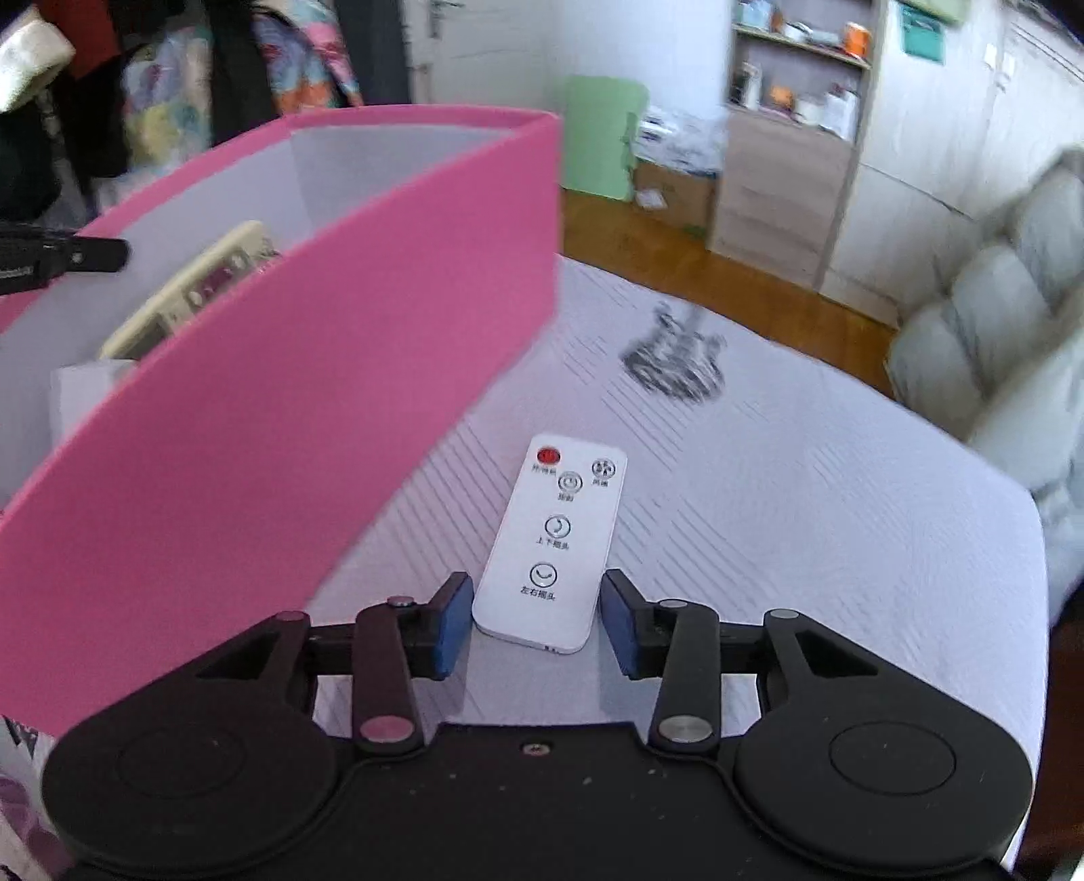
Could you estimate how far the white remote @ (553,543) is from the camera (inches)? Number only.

7

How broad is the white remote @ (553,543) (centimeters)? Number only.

4

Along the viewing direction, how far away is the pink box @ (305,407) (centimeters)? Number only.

13

